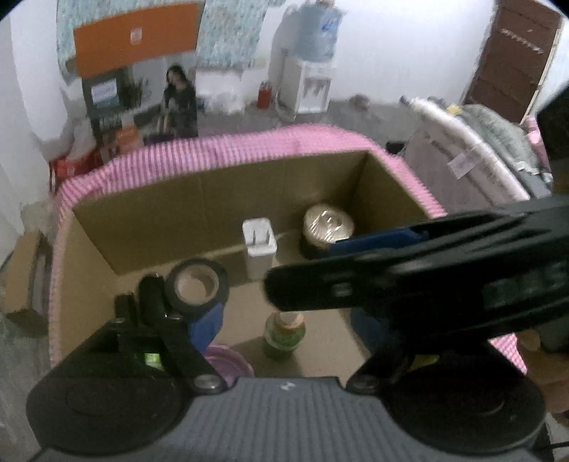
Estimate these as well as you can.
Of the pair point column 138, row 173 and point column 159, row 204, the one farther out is point column 138, row 173.
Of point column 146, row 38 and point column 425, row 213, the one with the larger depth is point column 146, row 38.
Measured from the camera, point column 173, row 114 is 0.913 m away.
